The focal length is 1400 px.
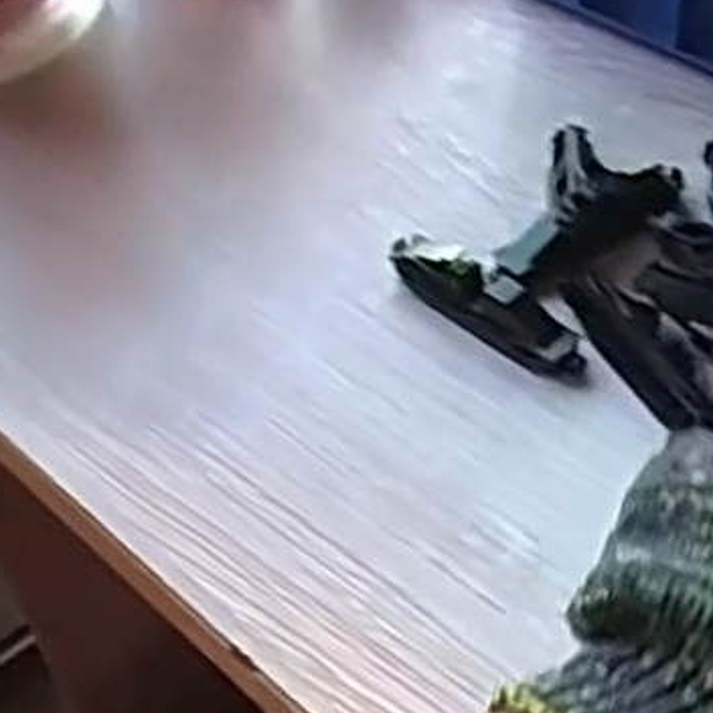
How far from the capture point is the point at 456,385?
18.34 inches

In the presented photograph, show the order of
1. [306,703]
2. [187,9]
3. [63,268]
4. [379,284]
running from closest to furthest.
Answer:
1. [306,703]
2. [379,284]
3. [63,268]
4. [187,9]

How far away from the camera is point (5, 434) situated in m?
0.46

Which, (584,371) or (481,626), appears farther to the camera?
(584,371)

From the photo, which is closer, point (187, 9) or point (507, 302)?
point (507, 302)

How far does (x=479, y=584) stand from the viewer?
41.7 cm

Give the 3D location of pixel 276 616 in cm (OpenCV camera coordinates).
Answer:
(-2.3, 7.5, 41.1)

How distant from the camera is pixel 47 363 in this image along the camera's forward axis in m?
0.51

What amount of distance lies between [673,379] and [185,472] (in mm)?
158

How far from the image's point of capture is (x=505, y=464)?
17.43 inches

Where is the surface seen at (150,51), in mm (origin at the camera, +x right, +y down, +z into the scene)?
(-96, -142, 649)

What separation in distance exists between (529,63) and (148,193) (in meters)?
0.17

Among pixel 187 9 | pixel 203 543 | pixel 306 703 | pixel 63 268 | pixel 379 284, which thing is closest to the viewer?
pixel 306 703

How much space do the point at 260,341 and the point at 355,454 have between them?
70mm

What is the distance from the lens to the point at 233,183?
1.951 ft

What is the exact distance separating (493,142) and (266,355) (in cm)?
13.0

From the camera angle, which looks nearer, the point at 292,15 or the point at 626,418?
the point at 626,418

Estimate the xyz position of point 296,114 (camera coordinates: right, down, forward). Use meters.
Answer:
(-0.026, -0.105, 0.603)

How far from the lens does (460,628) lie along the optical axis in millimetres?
406

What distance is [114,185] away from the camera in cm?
62.0

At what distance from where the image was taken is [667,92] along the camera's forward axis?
1.809 ft

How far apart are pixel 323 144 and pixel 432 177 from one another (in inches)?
2.42

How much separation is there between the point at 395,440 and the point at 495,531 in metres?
0.05
